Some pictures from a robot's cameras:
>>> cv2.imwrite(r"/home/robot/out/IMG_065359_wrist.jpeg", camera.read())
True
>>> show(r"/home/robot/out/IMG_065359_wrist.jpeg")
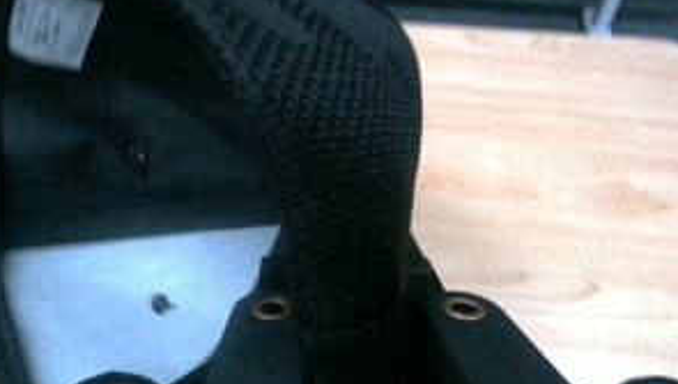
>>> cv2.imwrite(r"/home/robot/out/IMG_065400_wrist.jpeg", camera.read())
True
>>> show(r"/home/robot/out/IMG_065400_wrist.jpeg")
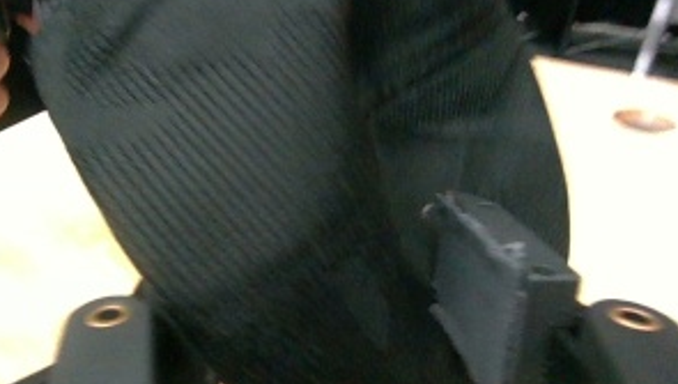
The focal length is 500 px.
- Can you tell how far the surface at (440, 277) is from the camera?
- approx. 10.8 cm
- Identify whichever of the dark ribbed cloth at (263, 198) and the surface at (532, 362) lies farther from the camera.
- the dark ribbed cloth at (263, 198)
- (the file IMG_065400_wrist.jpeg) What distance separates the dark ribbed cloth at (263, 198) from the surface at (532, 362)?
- approx. 5.5 cm
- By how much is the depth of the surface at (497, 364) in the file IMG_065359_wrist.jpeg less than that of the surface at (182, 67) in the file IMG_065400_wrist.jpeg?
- 3.5 cm
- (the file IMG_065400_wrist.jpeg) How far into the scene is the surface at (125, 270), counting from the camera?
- approx. 35.3 cm
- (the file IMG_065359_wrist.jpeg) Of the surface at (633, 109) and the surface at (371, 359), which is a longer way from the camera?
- the surface at (633, 109)
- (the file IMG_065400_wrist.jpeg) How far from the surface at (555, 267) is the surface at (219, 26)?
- approx. 7.5 cm
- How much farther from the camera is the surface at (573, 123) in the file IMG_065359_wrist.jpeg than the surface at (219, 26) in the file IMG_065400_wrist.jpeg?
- 24.5 cm
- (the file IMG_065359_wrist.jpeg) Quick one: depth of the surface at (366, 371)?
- approx. 7.0 cm
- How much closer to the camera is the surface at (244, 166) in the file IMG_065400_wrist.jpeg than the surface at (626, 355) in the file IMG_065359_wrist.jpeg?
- 13.0 cm
